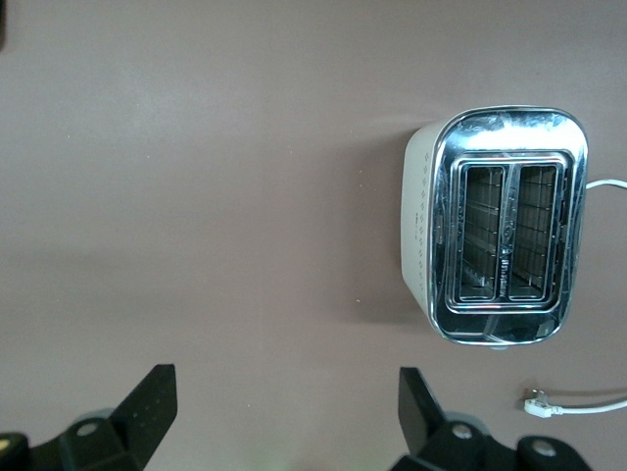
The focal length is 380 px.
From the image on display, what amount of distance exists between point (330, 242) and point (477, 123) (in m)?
0.277

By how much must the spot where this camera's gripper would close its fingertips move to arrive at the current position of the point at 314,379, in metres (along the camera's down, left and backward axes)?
(0.173, -0.009, -0.457)

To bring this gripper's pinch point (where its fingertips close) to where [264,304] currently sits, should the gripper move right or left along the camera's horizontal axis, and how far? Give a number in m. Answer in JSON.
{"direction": "left", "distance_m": 0.071}

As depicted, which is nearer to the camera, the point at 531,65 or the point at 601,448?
the point at 531,65

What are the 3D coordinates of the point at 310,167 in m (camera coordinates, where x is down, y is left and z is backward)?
(-0.102, 0.009, -0.557)

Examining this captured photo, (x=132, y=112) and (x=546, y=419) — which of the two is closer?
(x=132, y=112)

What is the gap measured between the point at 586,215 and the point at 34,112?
2.721 feet

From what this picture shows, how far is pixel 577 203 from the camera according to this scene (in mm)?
375

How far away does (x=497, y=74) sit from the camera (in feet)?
1.730

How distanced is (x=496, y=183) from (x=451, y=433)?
338 mm

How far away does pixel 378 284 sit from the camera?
588mm

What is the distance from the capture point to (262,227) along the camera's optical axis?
1.888 ft

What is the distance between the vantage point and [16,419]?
648 mm

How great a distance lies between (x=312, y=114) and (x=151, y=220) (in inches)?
11.42

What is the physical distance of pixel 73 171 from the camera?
1.854ft

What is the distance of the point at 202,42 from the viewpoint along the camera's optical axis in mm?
528

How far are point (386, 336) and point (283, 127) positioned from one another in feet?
1.176

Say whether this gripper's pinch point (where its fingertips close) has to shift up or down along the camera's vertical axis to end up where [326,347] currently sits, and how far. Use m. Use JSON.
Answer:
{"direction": "down", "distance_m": 0.118}

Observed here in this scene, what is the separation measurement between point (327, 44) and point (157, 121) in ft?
0.878

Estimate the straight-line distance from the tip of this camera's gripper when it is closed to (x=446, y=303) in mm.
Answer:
285

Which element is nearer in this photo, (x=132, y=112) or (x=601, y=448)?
(x=132, y=112)

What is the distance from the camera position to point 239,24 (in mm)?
522

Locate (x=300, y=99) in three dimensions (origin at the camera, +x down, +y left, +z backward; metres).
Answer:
(-0.196, 0.023, -0.539)

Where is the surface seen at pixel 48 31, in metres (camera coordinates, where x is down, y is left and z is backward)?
(-0.289, 0.378, -0.531)

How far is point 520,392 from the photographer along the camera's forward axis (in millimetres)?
616
